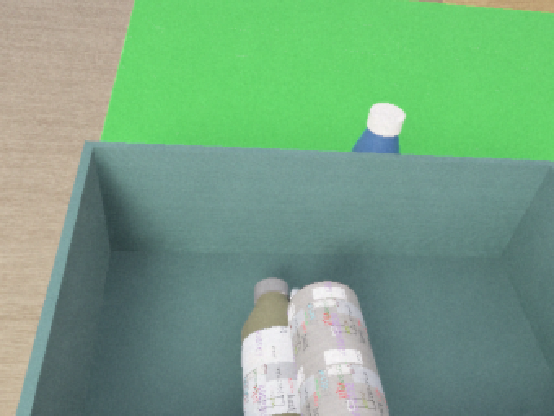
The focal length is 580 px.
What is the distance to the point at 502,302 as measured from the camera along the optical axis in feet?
1.759

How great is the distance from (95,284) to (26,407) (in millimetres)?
177

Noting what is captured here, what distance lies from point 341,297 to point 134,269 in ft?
0.712

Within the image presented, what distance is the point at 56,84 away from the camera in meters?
2.377

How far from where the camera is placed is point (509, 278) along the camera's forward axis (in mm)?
561

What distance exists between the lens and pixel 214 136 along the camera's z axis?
69.5cm

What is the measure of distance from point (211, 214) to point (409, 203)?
18.0 centimetres

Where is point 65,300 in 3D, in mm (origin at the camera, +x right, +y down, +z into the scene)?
(-135, 60, 367)

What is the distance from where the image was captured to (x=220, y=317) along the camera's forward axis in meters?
0.492

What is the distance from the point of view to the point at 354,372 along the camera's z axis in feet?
1.100

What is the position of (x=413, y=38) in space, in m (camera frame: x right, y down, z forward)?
(0.216, -0.266, 0.945)

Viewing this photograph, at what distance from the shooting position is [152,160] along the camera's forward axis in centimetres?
47.3

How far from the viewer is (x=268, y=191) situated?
1.650 feet
